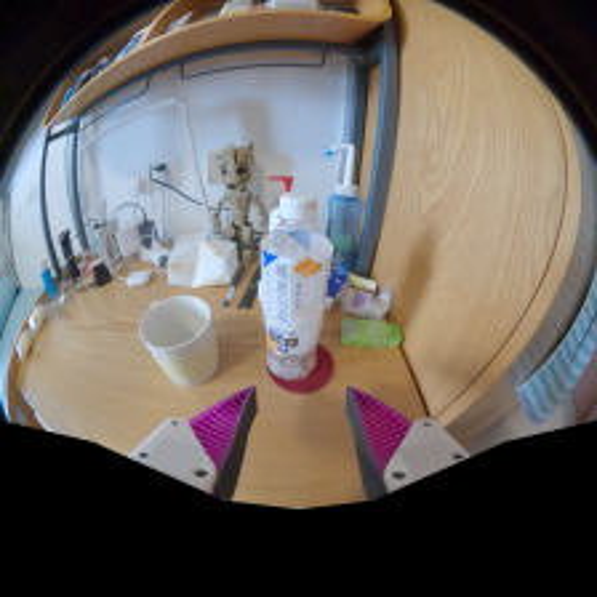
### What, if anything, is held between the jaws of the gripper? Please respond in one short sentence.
The gripper is open and is not holding anything.

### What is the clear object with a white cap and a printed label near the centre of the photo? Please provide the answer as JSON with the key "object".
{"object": "plastic bottle"}

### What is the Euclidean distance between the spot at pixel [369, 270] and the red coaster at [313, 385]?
27.3 centimeters

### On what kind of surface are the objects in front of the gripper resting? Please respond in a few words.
A light wooden desk

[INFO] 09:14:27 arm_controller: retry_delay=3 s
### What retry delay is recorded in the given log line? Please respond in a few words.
3 s

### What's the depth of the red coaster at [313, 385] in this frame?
26.8 centimeters

